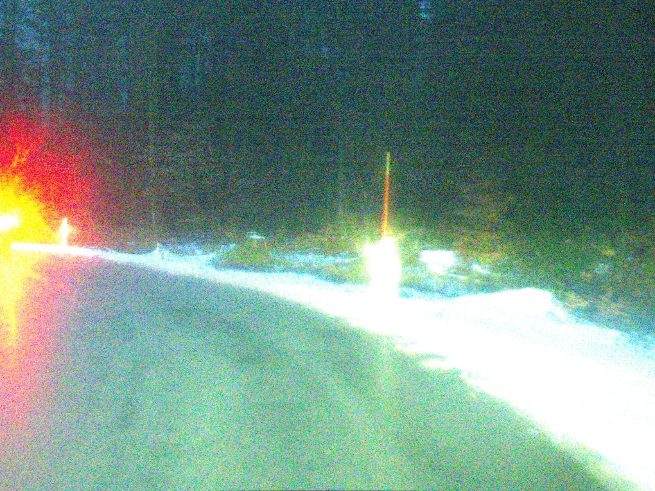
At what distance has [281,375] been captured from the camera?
481 inches

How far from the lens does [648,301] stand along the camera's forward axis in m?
25.3

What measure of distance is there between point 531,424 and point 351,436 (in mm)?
1367

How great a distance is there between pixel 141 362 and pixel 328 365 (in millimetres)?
1822

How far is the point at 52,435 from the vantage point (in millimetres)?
9398

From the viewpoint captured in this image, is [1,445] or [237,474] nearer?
[237,474]

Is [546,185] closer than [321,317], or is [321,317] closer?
[321,317]

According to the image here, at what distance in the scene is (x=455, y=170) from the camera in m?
27.2

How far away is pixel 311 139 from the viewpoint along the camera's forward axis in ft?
216

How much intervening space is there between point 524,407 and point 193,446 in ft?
9.30

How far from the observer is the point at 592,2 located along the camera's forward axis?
75.7ft

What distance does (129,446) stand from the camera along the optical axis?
8779mm

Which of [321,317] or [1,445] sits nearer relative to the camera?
[1,445]

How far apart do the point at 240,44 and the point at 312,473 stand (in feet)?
156

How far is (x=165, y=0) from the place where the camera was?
46.4 m

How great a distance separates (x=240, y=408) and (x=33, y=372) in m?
3.13

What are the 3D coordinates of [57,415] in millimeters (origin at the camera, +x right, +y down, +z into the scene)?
(-1958, 1229, 10154)

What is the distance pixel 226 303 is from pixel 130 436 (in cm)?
1157

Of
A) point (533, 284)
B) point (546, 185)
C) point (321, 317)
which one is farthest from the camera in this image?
point (546, 185)

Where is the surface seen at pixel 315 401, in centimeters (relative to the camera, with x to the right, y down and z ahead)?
(-10, 118, 1068)

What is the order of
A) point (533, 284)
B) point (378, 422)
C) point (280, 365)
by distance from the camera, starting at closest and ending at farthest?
point (378, 422)
point (280, 365)
point (533, 284)

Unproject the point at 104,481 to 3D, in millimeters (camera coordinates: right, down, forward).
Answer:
(-1249, 1314, 7862)

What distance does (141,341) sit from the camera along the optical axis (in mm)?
15378
